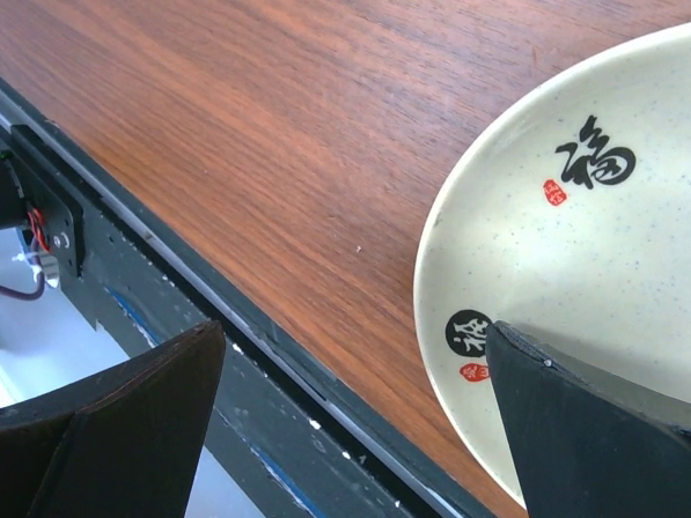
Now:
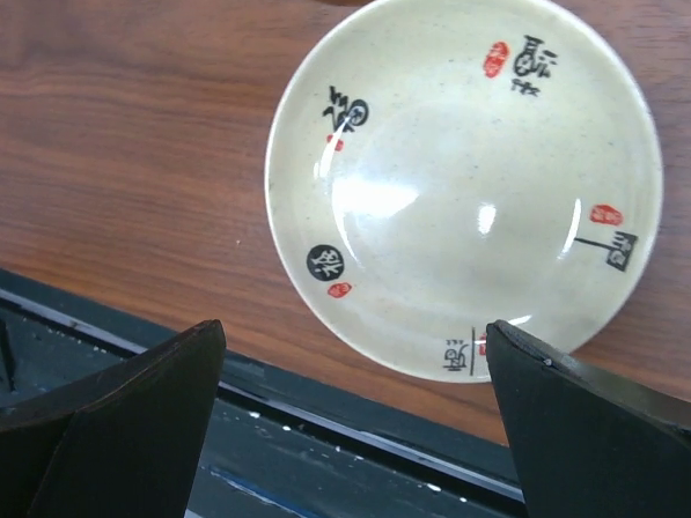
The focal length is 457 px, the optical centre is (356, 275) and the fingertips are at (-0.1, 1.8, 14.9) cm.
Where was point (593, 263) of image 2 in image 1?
out of view
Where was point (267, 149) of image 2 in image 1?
[451, 172]
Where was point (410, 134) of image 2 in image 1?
[689, 231]
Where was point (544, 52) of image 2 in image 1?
out of view
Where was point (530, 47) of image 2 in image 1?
out of view
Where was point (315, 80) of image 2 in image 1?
[570, 101]
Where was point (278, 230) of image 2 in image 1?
[424, 277]
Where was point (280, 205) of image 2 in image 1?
[440, 246]
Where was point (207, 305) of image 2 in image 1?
[297, 296]
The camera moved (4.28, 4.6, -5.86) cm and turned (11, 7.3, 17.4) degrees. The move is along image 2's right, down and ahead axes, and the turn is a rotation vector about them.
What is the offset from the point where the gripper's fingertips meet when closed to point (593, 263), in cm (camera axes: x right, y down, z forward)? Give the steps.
Match in image 1: out of view, so can't triangulate
Depth ~ 16.2 cm
Right of the camera = (x - centre x) * depth / focal length = (593 - 356) * 16.2 / 457 = 8.4 cm
Down from the camera = (y - centre y) * depth / focal length = (263 - 275) * 16.2 / 457 = -0.4 cm
From the fingertips = (right, down, depth) - fingertips = (8.4, -0.4, 16.2) - (-0.1, 1.8, 14.9) = (8.5, -2.2, 1.3) cm
Between the fingers? no
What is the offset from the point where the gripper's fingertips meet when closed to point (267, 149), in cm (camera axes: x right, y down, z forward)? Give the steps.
Match in image 1: (451, 172)
Lens distortion: small
With the camera's turn undone = (451, 172) rotated by (-11, -7.3, -17.4) degrees = (370, 247)
Parallax in x = 370 - 267 = 103 px
Pixels from centre = 370 - 356 = 14 px
Depth = (focal length * move right - pixels from centre * move ahead) / parallax = (457 * 4.28 - 14 * (-5.86)) / 103 = (1955.96 - (-82.04)) / 103 = 2038 / 103 = 19.8 cm
Right of the camera = (x - centre x) * depth / focal length = (267 - 356) * 19.8 / 457 = -3.9 cm
Down from the camera = (y - centre y) * depth / focal length = (149 - 275) * 19.8 / 457 = -5.5 cm
From the fingertips = (right, down, depth) - fingertips = (-3.9, -5.5, 19.8) - (-0.1, 1.8, 14.9) = (-3.8, -7.3, 4.9) cm
Between the fingers? no
